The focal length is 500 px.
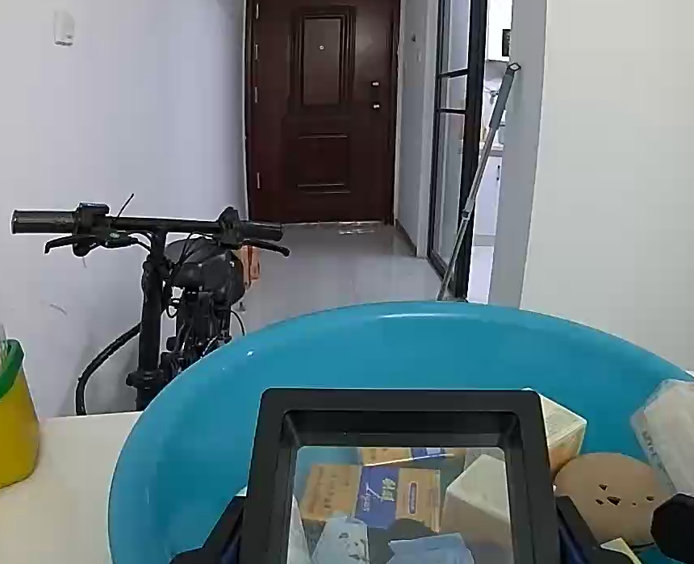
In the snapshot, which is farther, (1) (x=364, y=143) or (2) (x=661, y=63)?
(1) (x=364, y=143)

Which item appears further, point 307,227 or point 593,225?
point 307,227

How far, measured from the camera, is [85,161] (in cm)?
120.4

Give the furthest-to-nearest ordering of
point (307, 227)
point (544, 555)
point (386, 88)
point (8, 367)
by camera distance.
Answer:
point (307, 227)
point (386, 88)
point (8, 367)
point (544, 555)

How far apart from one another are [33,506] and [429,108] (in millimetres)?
3135

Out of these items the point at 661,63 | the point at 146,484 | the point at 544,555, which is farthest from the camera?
the point at 661,63

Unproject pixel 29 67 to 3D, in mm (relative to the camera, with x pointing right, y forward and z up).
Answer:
(-699, 856, 505)

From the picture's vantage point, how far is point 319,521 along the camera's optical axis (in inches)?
4.11

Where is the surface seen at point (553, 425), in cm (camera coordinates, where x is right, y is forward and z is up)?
(13.1, 28.5, -8.9)

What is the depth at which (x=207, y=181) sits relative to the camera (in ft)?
8.82

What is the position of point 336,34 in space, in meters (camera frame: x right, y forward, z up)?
(-0.126, 3.641, 2.005)

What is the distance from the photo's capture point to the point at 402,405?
0.11 m

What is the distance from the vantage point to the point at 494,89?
2.38 metres

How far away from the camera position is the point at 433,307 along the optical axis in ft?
1.26

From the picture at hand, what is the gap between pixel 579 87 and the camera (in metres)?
1.30

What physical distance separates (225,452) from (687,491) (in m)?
0.24

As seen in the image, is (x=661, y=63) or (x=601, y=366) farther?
(x=661, y=63)

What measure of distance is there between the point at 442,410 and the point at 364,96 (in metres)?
4.02

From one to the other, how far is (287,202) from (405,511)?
13.359 ft

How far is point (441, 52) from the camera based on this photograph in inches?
111.16

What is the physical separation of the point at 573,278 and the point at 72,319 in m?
1.49

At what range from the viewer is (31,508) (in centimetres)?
29.3

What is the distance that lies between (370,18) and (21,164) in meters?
3.39
